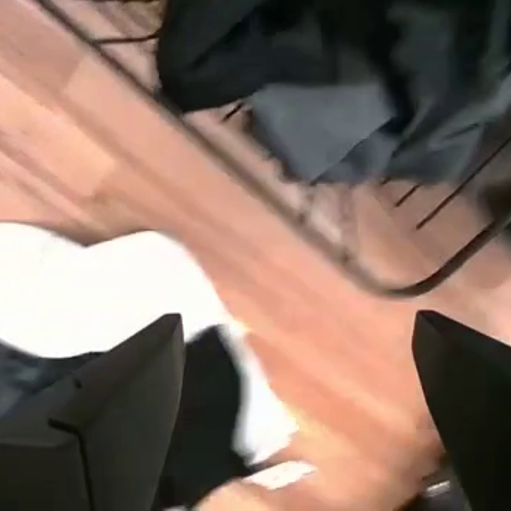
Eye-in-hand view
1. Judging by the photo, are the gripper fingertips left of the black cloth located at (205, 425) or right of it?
right
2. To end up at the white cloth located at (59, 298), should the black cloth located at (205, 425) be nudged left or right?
left
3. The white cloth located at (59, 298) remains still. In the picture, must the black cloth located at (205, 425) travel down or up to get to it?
up
